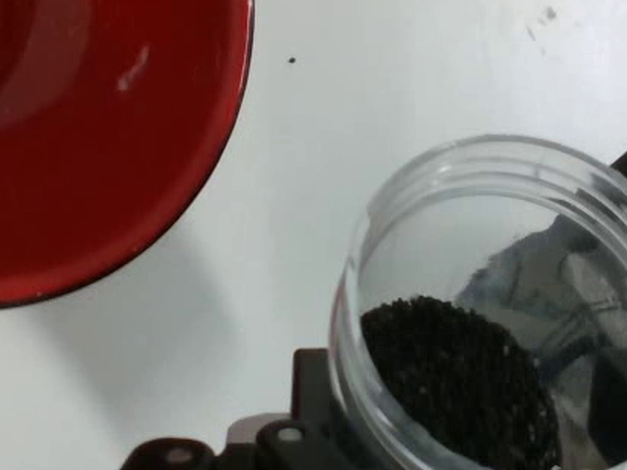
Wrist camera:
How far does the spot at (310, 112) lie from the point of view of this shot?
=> The depth is 37.5 cm.
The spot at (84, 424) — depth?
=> The camera is 31.9 cm from the spot at (84, 424).
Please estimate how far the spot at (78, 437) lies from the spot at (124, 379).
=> Somewhere around 2.5 cm.
